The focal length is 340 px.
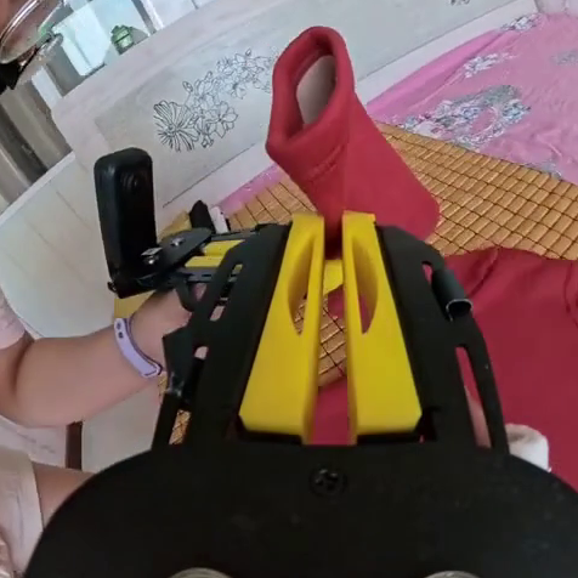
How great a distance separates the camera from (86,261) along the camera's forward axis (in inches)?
49.01

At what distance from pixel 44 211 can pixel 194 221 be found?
80.3cm

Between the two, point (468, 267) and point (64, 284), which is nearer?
point (468, 267)

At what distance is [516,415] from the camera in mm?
330

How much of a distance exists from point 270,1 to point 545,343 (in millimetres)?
1087

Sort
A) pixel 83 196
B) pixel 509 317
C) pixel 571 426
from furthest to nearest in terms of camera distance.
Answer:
pixel 83 196 > pixel 509 317 > pixel 571 426

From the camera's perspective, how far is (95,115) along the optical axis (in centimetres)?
85.8

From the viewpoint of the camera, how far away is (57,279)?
1257 millimetres

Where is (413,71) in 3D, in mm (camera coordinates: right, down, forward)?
(422, -736, 948)

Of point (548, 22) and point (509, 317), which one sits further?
point (548, 22)

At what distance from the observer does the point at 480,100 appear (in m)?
0.733

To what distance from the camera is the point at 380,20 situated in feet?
2.765

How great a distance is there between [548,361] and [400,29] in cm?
109.4

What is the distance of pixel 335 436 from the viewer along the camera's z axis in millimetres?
433

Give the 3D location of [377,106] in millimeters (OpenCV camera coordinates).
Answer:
(276, -575, 949)

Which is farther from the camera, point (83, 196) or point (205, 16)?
point (83, 196)

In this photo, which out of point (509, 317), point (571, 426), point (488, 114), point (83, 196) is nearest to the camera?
point (571, 426)

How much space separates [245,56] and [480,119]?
70.1 cm

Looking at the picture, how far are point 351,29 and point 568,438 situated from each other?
1146 mm

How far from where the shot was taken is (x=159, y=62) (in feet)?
2.681

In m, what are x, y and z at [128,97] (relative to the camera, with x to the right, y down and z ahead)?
(-0.501, -0.538, 0.851)

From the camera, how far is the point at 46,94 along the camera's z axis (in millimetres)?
850

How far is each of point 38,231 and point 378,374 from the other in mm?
1474
